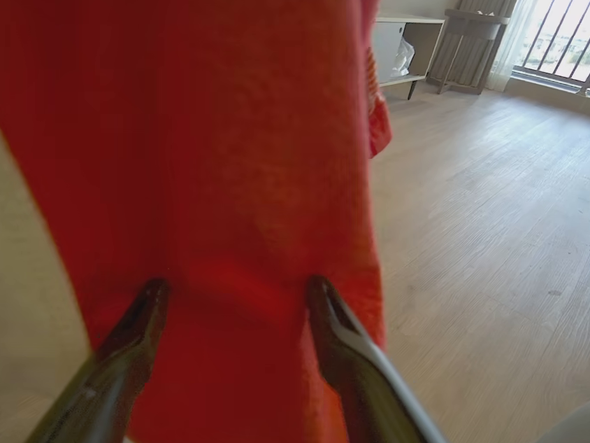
From where the picture was taken, the surface at x=385, y=55 is about 2.03m away.
In this photo, of the surface at x=398, y=3 and the surface at x=404, y=150, the one closer to the camera is the surface at x=404, y=150.
The vector from the surface at x=398, y=3 to the surface at x=533, y=24 has a length of 1.22m.
